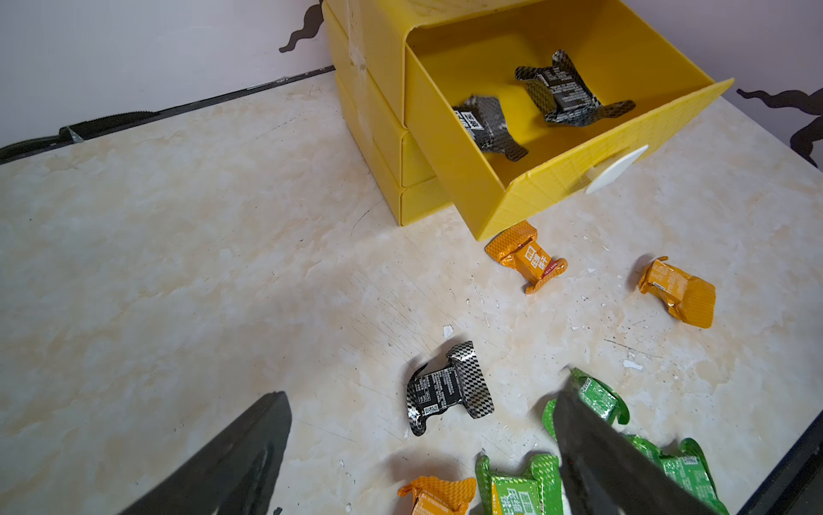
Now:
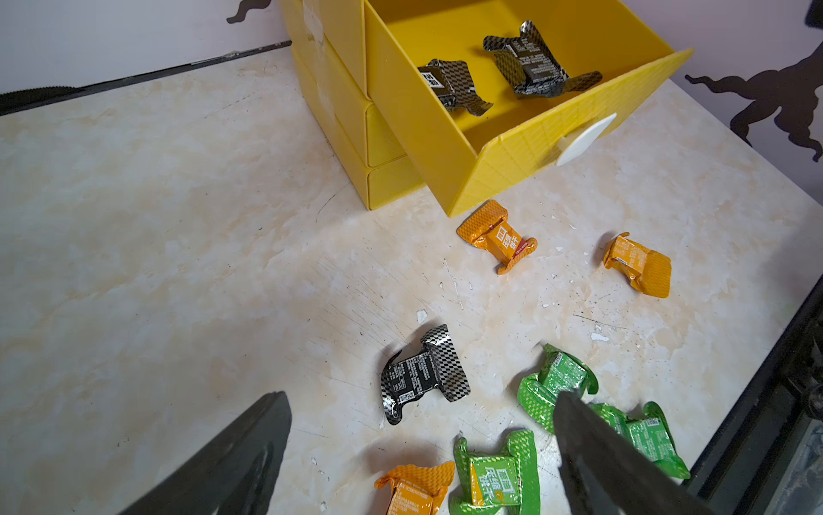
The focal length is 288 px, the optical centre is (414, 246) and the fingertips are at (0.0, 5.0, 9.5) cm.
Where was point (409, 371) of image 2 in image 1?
[434, 385]
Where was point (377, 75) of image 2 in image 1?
[414, 108]
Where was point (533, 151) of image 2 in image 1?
[562, 182]
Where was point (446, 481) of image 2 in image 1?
[467, 497]
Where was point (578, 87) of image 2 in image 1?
[609, 115]
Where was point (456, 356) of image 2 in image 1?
[481, 374]
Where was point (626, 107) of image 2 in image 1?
[660, 137]
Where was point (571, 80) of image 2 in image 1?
[603, 108]
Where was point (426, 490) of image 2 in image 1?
[447, 504]
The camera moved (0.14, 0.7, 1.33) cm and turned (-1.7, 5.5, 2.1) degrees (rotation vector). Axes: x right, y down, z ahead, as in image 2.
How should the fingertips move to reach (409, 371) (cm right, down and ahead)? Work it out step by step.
Match in image 1: (434, 385)
Lens distortion: small
With the camera's turn undone = (434, 385) rotated by (1.7, -5.5, -2.1) degrees = (411, 374)
Shift in y = 374 - 371 = 3 px, too small to triangulate
Depth ≈ 26.9 cm
Right of the camera ≈ -0.5 cm
Down from the camera ≈ 11.0 cm
From the fingertips = (right, down, depth) - fingertips = (-0.5, 11.0, 26.9) - (0.0, 5.0, 9.5) = (-0.5, 6.0, 17.4) cm
Between the fingers? no
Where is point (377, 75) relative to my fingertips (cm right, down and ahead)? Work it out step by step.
Match in image 1: (414, 108)
Lens distortion: small
With the camera's turn undone = (414, 108) rotated by (1.7, -5.5, -2.1) degrees = (381, 97)
Shift in y = 97 - 75 = 22 px
Pixels from centre = 97 - 246 = -149 px
Depth = (focal length * move down - pixels from centre * move ahead) / shift = (288 * 0.7 - (-149) * 1.33) / 22 = (201.6 - (-198.17)) / 22 = 399.77 / 22 = 18.2 cm
Right of the camera ≈ -2.3 cm
Down from the camera ≈ -10.1 cm
From the fingertips = (right, down, depth) - fingertips = (-2.3, -10.1, 18.2) - (0.0, 5.0, 9.5) = (-2.3, -15.1, 8.7) cm
Between the fingers? no
